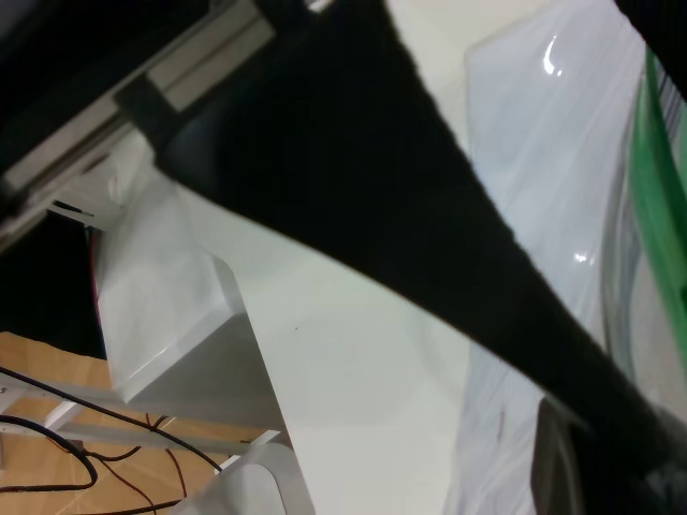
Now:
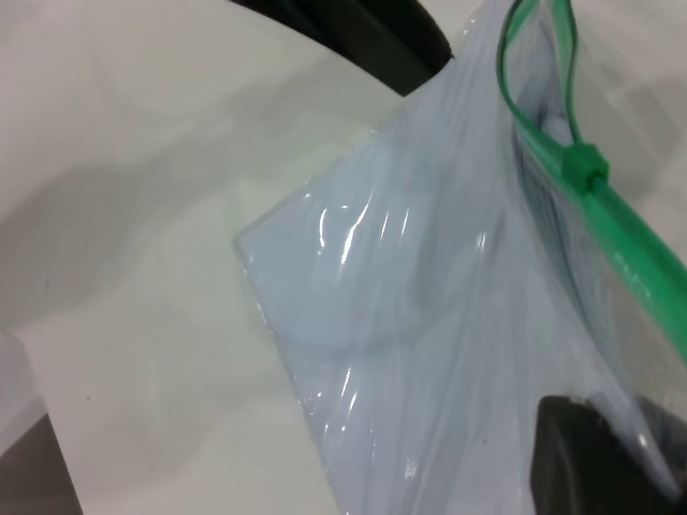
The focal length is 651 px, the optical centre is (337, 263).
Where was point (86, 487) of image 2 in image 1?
[294, 419]
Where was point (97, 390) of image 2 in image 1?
[305, 324]
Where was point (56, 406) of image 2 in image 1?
[264, 335]
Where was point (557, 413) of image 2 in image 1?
on the gripper
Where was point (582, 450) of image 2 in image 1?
on the gripper
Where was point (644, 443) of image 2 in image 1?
on the gripper
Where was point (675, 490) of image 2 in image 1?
on the gripper
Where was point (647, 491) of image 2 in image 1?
on the gripper
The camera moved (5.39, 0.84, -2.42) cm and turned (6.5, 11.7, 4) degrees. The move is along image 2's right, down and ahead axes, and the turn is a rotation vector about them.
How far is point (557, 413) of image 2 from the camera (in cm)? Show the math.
In image 1: it moves with the camera, so can't triangulate
Estimated depth ≈ 11.4 cm
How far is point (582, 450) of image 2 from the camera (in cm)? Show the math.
In image 1: it moves with the camera, so can't triangulate
Estimated depth ≈ 10.1 cm
